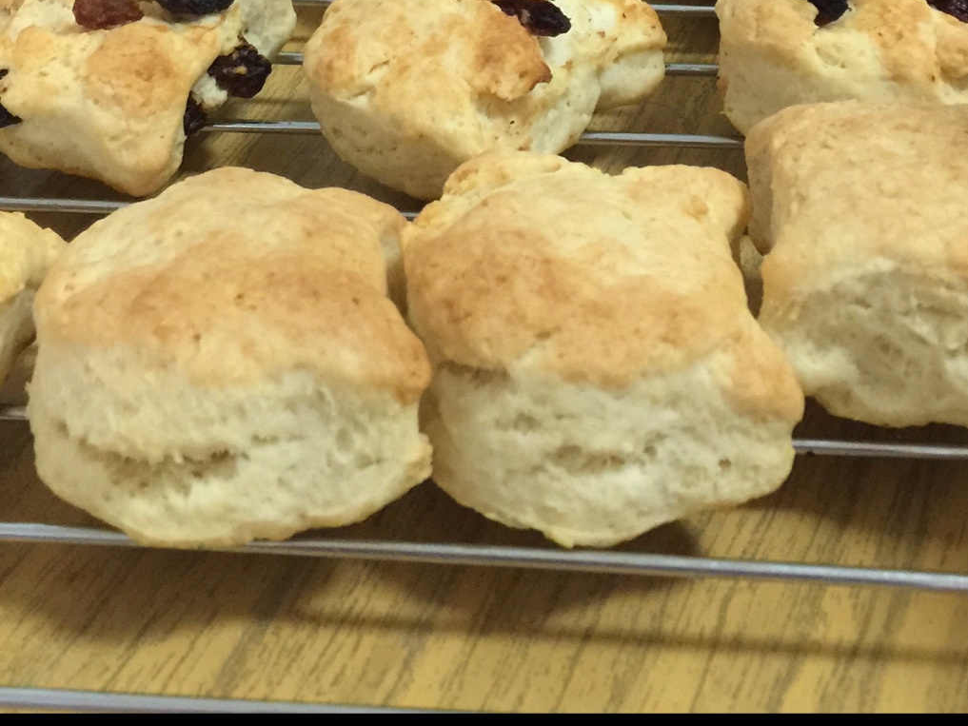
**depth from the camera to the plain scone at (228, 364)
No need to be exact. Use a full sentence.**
Relative to the camera, the plain scone at (228, 364) sits at a depth of 0.28m.

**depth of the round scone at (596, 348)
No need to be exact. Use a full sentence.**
Relative to the camera, the round scone at (596, 348) sits at a depth of 0.28m.

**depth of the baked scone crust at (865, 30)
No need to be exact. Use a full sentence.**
Relative to the camera, the baked scone crust at (865, 30) sits at a depth of 0.35m.

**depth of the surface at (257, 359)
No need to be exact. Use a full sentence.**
Relative to the camera, the surface at (257, 359) sits at a depth of 0.28m.

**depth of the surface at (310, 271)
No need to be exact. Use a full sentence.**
Relative to the camera, the surface at (310, 271) sits at a depth of 0.29m.

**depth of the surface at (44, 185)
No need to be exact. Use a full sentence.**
Relative to the camera, the surface at (44, 185) sits at a depth of 0.37m.

